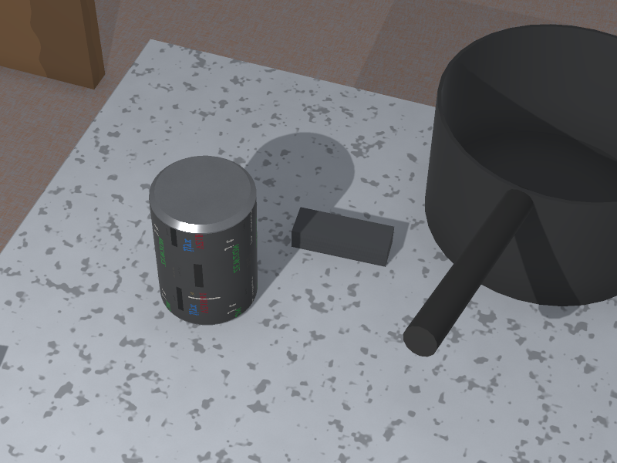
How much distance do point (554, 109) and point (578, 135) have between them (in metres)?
0.03

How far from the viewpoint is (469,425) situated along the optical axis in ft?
2.47

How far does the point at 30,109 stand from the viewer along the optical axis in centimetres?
230.2

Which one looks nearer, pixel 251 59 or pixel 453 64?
pixel 453 64

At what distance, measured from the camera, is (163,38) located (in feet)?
8.11

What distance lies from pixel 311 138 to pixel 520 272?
0.768 feet

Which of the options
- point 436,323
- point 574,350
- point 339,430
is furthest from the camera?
point 574,350

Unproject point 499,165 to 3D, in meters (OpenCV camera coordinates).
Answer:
(0.162, -0.056, 0.919)

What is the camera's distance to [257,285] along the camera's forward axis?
829 mm

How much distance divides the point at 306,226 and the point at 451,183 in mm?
121

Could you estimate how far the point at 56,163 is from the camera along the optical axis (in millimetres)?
2196

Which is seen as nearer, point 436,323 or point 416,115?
point 436,323

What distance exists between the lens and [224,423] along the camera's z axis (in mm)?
748

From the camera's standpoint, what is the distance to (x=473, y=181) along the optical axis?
2.532 feet

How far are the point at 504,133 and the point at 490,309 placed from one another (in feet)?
0.64

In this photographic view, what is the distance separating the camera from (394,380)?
77.5 centimetres

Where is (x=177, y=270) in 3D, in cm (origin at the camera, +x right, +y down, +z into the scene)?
(-9.2, 2.7, 75.8)

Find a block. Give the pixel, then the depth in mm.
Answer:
(342, 236), 840 mm
